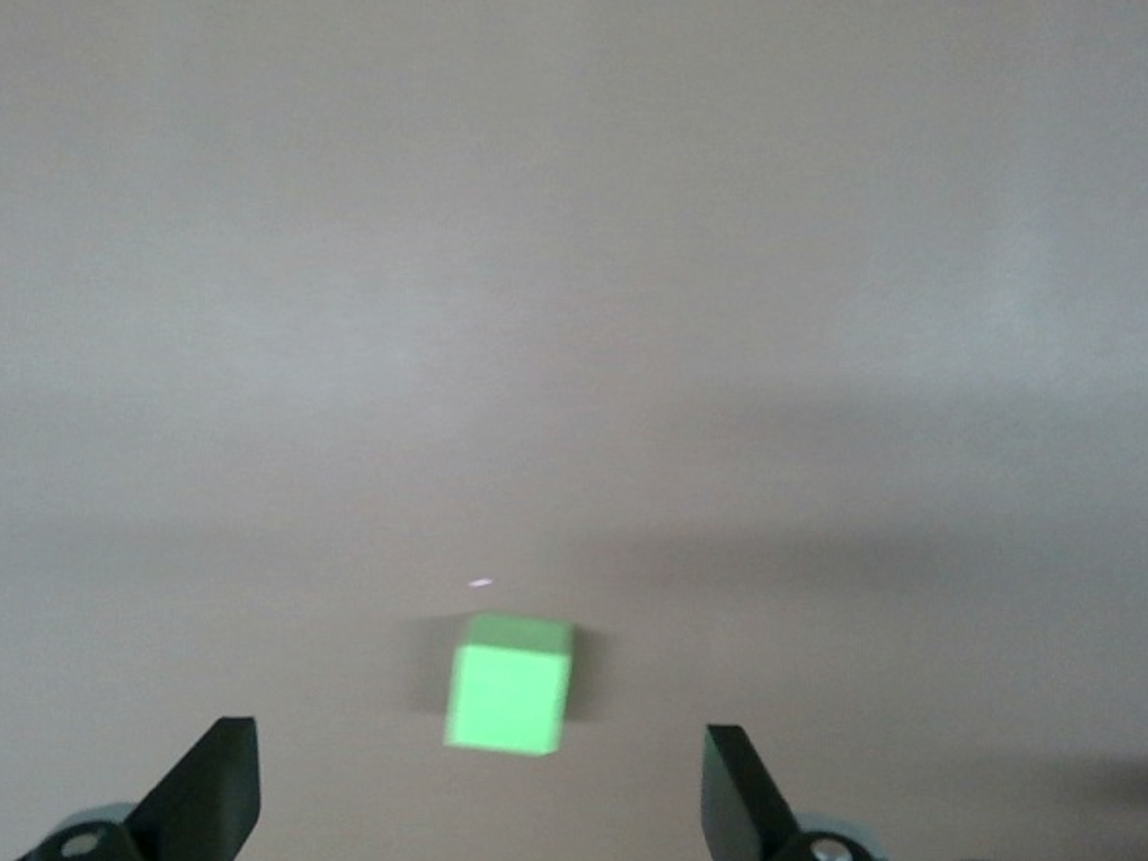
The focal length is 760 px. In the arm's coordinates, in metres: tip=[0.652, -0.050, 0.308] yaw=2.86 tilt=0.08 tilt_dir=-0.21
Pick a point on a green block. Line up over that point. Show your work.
Green block: at (508, 686)
Where the gripper would land: (551, 530)
Gap right in the image ≈ -0.023 m
Gap up in the image ≈ -0.079 m
Image right, in the arm's axes = (cos(yaw), sin(yaw)) = (cos(2.86), sin(2.86)) = (-0.961, 0.278)
Image up, in the arm's axes = (-sin(yaw), cos(yaw)) = (-0.278, -0.961)
Move = gap right · image right + gap up · image up = -0.023 · (-0.961, 0.278) + (-0.079) · (-0.278, -0.961) = (0.044, 0.070) m
Target = tip + move = (0.652, -0.050) + (0.044, 0.070) = (0.696, 0.020) m
Length of the move = √(0.044² + 0.070²) = 0.083 m
Lined up already (within 0.02 m)? 0.083 ≥ 0.02, so no
